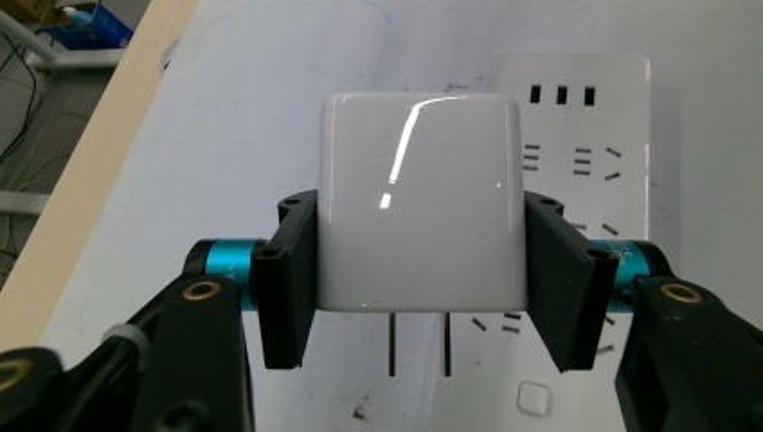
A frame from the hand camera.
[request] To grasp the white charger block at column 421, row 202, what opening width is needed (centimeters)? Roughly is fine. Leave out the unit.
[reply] 4
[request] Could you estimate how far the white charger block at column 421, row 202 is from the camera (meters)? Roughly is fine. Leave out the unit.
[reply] 0.08
